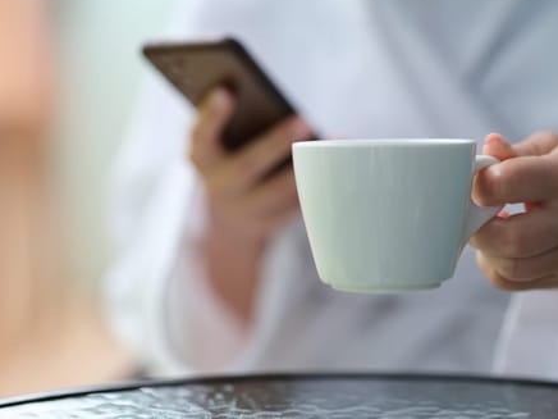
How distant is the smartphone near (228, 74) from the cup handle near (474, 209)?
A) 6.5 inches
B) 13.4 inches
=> B
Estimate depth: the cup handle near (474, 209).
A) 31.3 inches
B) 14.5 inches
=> A
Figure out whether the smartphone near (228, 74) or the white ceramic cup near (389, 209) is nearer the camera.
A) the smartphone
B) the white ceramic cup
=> B
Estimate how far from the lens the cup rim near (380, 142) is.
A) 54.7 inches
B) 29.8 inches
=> B
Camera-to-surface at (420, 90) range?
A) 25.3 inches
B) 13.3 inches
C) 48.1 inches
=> C
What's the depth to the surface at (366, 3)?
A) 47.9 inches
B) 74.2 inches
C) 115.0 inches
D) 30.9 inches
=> A
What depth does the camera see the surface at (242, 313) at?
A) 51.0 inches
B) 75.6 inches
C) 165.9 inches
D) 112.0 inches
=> A
